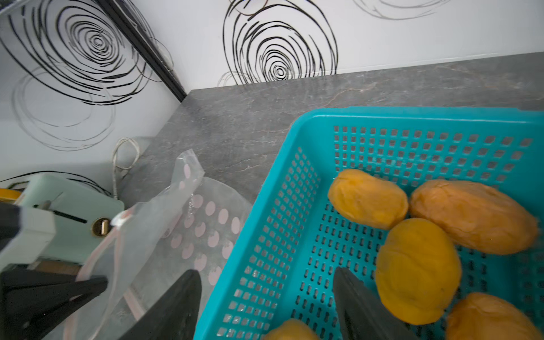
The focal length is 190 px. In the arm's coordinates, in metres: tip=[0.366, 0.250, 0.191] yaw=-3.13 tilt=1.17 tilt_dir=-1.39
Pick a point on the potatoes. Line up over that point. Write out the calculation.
Potatoes: at (417, 270)
Going straight down, the gripper lands at: (323, 308)
Gap right in the picture ≈ 0.091 m
Gap up in the picture ≈ 0.018 m
Picture right, in the arm's axes = (cos(yaw), sin(yaw)) = (cos(-3.13), sin(-3.13)) = (-1.000, -0.012)
Picture up, in the arm's axes = (-sin(yaw), cos(yaw)) = (0.012, -1.000)
Move = gap right · picture right + gap up · picture up = 0.091 · (-1.000, -0.012) + 0.018 · (0.012, -1.000) = (-0.091, -0.019) m
New position = tip + move = (0.366, 0.250) + (-0.091, -0.019) = (0.275, 0.231) m
Distance to move = √((-0.091)² + (-0.019)²) = 0.093 m
Already lined up (within 0.02 m)? 0.093 ≥ 0.02, so no
